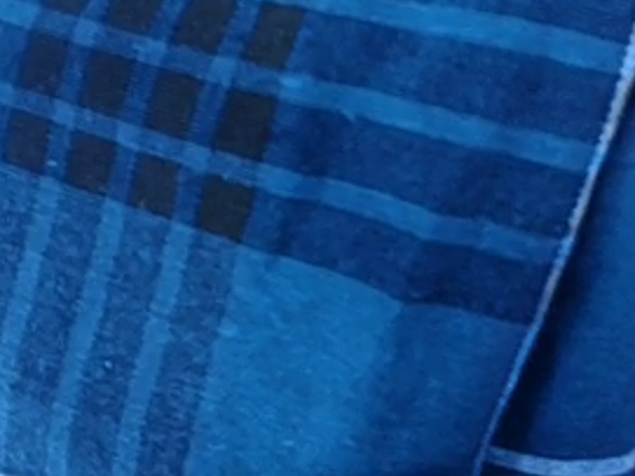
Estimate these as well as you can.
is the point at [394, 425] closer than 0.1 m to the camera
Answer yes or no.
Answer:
yes
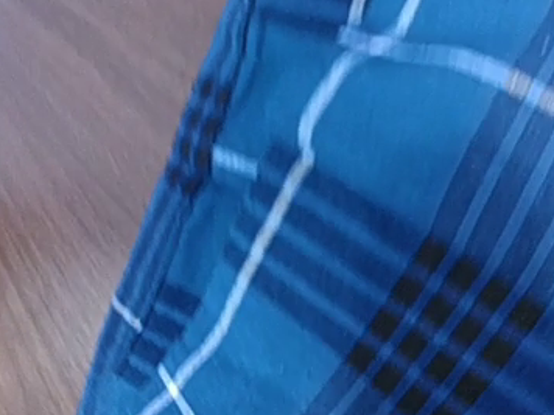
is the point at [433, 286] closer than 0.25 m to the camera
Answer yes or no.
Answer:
yes
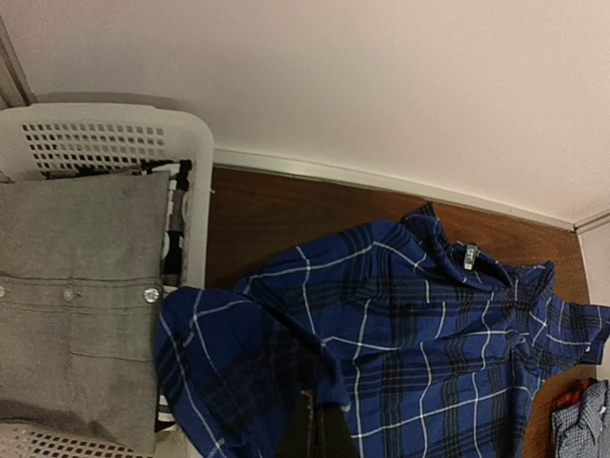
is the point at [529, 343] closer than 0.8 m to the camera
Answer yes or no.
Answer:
yes
